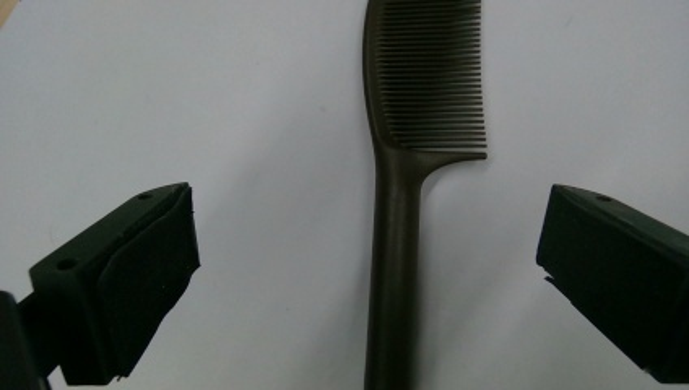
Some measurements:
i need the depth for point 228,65 Around 17.8 centimetres.
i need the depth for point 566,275 Around 8.4 centimetres.
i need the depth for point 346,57 Around 16.2 centimetres.
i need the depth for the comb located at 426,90 Around 14.9 centimetres.
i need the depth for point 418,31 Around 15.2 centimetres.
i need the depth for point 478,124 Around 14.4 centimetres.
